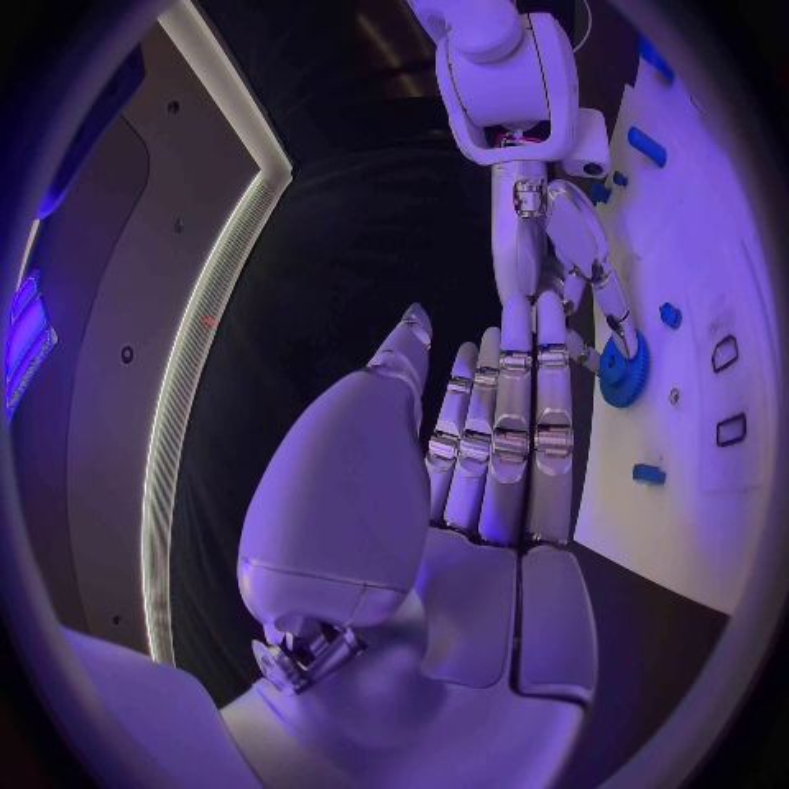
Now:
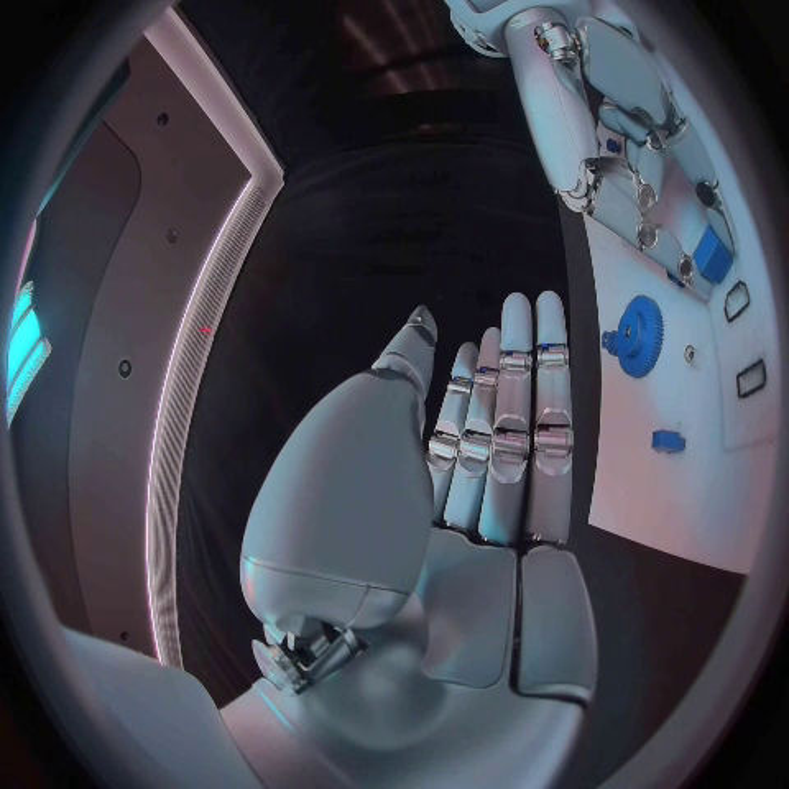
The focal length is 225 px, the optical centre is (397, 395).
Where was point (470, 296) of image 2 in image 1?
[473, 307]
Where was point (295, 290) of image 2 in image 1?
[299, 287]
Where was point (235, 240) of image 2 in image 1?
[241, 233]
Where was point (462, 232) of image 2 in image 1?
[468, 242]
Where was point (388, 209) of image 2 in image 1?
[395, 213]
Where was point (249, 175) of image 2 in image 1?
[257, 168]
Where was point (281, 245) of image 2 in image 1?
[287, 242]
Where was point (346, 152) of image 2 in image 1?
[355, 151]
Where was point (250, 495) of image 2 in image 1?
[248, 489]
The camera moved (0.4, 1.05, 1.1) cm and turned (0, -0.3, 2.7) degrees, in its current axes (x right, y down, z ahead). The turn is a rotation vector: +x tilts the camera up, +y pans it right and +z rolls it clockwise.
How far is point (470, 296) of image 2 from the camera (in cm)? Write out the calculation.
In image 1: (473, 307)
Lens distortion: too large to triangulate
Depth ~ 57.5 cm
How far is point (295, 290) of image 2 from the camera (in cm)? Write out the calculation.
In image 1: (299, 287)
Lens distortion: too large to triangulate
Depth ~ 84.8 cm
